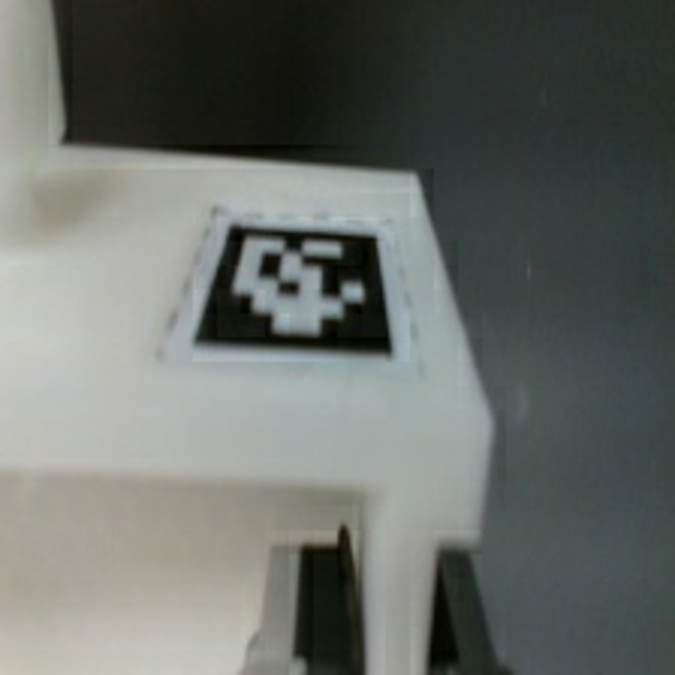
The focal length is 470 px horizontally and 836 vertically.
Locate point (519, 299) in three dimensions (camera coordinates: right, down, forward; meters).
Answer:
(0.052, -0.005, 0.139)

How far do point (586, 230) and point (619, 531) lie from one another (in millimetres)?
62

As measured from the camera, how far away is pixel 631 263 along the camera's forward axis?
13.6 cm

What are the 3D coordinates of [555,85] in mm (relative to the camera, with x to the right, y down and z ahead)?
(56, -36, 125)

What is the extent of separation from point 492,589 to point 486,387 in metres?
0.045

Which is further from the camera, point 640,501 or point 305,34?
point 640,501

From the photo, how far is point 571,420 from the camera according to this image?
148 millimetres

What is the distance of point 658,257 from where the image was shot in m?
0.135

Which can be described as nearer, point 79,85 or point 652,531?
point 79,85

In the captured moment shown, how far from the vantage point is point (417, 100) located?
126mm

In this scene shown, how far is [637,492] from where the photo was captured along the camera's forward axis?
0.154m

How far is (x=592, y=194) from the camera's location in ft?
0.431

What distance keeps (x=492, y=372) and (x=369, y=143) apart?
2.16 inches

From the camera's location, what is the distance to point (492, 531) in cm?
15.9

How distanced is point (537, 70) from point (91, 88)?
11.8 centimetres

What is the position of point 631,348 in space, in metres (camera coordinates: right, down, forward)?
(0.086, 0.003, 0.142)

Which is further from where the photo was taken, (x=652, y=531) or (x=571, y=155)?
(x=652, y=531)

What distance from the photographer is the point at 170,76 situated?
12.7 cm

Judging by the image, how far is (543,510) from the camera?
6.15 inches

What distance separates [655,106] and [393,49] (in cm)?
6.9

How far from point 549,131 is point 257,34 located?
7.9cm
